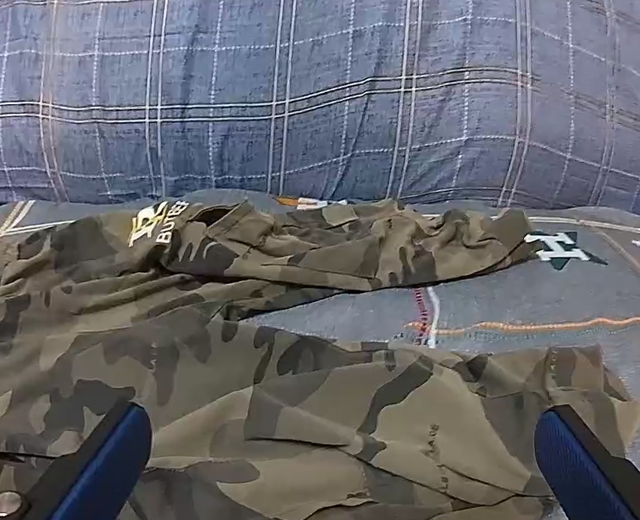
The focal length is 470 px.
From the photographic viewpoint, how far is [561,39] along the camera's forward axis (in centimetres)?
51.1

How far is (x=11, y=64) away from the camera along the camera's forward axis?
1.544ft

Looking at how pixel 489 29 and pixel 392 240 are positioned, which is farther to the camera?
pixel 489 29

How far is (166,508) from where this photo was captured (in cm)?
19.2

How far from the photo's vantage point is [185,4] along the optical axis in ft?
1.552

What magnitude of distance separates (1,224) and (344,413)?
0.466 m

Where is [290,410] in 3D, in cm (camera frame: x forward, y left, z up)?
(23.8, 1.6, -8.0)

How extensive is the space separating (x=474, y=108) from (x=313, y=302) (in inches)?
13.54

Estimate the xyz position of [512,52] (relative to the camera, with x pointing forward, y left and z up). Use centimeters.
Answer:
(51.1, -24.1, 26.4)

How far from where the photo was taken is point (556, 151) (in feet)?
1.794

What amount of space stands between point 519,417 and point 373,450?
0.288 ft

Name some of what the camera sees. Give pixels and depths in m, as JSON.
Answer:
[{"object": "big plaid pillow", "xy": [354, 39], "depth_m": 0.501}, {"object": "camouflage pants", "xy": [194, 377], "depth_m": 0.262}]

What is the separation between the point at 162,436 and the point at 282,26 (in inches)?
17.85

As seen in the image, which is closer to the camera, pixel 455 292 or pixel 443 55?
pixel 455 292

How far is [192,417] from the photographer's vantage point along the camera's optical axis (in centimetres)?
23.6

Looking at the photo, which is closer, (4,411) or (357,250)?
(4,411)

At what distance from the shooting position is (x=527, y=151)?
544 mm

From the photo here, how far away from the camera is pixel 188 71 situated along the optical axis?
0.495m
